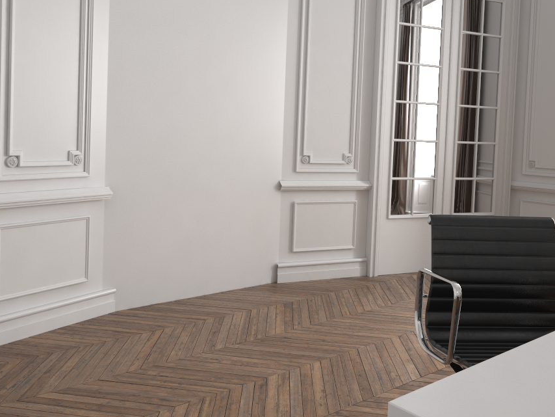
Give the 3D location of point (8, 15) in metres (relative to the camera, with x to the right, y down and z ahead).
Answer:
(-1.43, -1.02, 2.97)

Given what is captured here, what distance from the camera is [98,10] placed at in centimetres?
343

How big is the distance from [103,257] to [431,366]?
2.07m

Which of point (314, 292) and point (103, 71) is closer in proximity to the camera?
point (103, 71)

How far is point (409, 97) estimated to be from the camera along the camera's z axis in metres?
4.93

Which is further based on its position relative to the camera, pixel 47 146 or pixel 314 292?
pixel 314 292

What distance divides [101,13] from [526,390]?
3.21 m

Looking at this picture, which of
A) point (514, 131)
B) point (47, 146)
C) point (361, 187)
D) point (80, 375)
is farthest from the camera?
point (514, 131)

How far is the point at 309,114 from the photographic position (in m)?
4.61

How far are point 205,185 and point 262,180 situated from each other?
53cm

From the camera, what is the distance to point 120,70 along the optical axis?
3.60 meters

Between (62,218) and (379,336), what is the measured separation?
2.01m

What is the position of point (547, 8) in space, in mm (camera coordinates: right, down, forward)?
(2511, -1855, 5193)

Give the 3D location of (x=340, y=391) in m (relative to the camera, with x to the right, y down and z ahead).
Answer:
(0.30, 0.85, 2.78)

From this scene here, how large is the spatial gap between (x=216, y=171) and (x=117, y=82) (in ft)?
3.18

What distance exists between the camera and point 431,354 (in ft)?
6.40

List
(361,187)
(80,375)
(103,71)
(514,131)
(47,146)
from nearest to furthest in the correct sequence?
(80,375), (47,146), (103,71), (361,187), (514,131)

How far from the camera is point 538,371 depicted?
46.0 inches

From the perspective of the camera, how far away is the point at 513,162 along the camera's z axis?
18.3 ft

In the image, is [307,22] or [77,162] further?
[307,22]

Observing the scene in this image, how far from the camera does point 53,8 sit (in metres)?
3.18

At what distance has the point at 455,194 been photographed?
208 inches

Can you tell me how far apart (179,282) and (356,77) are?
2.21 metres
